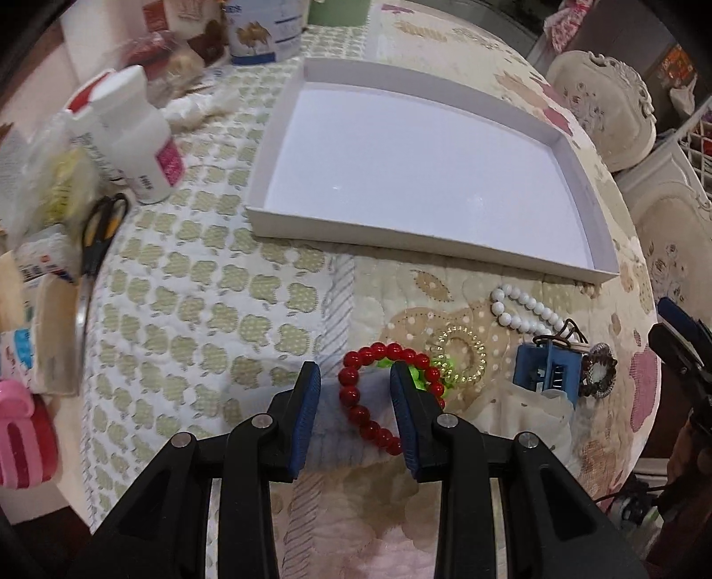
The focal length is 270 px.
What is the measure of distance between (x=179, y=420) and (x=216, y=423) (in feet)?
0.09

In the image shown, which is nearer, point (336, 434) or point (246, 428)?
point (246, 428)

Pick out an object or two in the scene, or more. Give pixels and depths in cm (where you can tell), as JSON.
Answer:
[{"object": "blue clip", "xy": [548, 369], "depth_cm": 14.6}, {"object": "red bead bracelet", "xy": [351, 396]}, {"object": "pink clip", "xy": [22, 427]}, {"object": "white bead string", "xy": [524, 310]}, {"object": "clear-gold coil ring", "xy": [458, 354]}, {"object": "shallow white box", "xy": [427, 242], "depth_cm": 15.9}]

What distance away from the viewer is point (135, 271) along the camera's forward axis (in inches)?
5.71

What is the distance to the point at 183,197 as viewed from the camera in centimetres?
16.8

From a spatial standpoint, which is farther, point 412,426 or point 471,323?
point 471,323

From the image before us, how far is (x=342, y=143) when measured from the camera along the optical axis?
200 mm

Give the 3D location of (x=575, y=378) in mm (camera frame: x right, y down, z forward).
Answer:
(161, 58, 147)

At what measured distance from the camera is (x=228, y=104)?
190 mm

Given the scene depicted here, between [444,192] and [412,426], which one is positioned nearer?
[412,426]

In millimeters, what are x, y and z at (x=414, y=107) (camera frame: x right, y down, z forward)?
(60, -198, 229)

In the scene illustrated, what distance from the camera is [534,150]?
0.25 meters

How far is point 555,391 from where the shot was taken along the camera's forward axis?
0.402 feet

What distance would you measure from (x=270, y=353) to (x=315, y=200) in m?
0.11

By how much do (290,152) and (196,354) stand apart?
0.537 feet

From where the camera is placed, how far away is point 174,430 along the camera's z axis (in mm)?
127

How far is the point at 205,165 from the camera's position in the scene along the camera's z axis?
0.587ft

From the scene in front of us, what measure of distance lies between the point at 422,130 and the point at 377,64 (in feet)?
0.31
